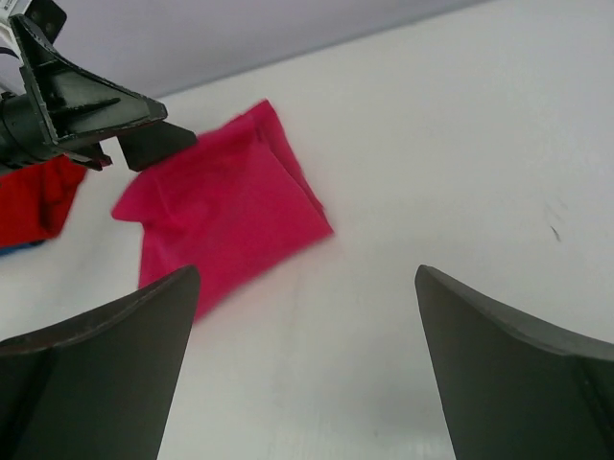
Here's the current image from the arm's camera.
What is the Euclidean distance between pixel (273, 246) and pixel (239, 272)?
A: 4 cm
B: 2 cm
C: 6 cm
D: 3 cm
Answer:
A
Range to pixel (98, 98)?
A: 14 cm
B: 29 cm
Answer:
B
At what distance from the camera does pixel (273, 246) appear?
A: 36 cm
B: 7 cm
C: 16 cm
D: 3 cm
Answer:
A
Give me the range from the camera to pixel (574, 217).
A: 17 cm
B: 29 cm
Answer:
B
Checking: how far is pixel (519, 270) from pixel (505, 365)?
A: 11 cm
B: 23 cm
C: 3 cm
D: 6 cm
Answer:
B
